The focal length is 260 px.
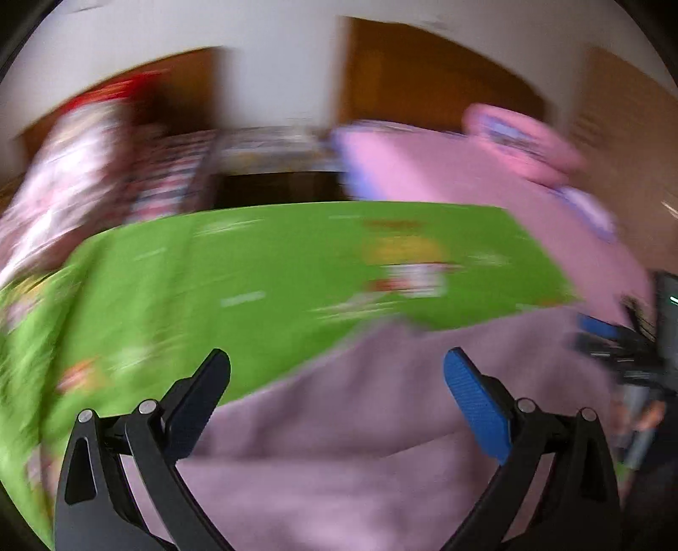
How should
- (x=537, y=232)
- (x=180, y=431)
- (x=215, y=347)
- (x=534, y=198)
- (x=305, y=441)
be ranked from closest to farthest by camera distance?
(x=180, y=431) → (x=305, y=441) → (x=215, y=347) → (x=537, y=232) → (x=534, y=198)

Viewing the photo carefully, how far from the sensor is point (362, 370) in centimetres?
19.7

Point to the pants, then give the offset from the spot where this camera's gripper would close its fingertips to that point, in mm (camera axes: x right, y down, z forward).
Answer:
(382, 424), offset (33, 75, 46)

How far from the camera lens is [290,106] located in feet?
3.739

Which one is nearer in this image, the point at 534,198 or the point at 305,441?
the point at 305,441

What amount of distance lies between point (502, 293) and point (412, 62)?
1294mm

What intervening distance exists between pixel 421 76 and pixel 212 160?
1.104m

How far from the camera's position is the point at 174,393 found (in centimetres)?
7.1

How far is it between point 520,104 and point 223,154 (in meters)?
1.891

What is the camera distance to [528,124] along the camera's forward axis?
0.874 metres

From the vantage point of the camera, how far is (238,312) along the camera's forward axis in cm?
23.9

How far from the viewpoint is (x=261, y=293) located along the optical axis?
25.7 cm

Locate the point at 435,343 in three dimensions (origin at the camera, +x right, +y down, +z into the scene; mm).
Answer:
(88, 57, 222)

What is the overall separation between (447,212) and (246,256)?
0.337 m

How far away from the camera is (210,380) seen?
89 mm

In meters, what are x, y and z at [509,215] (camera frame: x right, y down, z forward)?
(0.377, -0.142, 0.478)

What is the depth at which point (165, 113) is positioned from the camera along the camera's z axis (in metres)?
0.900

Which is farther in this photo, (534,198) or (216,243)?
(534,198)
